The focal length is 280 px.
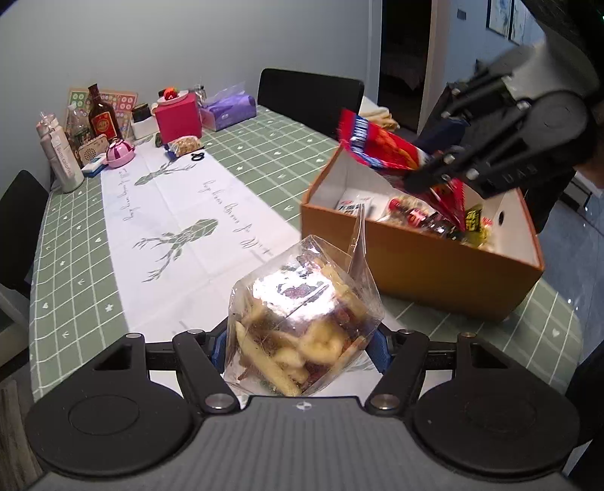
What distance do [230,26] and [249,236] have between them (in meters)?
0.91

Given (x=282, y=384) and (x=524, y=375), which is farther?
(x=282, y=384)

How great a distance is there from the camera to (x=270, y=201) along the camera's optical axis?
1.641 ft

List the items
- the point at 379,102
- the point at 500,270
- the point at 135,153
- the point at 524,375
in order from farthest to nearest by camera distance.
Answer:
the point at 379,102 → the point at 135,153 → the point at 500,270 → the point at 524,375

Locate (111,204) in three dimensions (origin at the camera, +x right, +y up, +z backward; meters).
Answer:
(-0.441, 0.108, -0.534)

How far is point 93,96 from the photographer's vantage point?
24.67 inches

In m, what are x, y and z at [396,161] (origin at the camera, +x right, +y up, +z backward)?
(0.067, 0.064, -0.187)

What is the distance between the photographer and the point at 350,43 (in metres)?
1.13

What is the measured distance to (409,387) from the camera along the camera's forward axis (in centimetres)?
6.5

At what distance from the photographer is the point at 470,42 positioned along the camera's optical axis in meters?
1.74

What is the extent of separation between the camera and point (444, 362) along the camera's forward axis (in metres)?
0.09

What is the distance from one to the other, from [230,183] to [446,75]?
2.36m

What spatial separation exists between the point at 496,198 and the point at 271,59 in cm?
103.1

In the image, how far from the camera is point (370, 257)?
0.32 metres

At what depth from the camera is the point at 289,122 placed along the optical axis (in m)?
0.76

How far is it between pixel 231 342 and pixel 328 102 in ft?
2.65

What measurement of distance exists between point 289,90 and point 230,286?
73.5 cm

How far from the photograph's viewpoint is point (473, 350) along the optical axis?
0.08 metres

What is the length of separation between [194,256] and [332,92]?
62.9 cm

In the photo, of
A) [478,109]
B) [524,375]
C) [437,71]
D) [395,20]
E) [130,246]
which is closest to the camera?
[524,375]

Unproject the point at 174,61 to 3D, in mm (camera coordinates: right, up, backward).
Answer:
(-458, 674, -757)

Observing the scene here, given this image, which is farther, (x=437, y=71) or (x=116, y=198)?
(x=437, y=71)
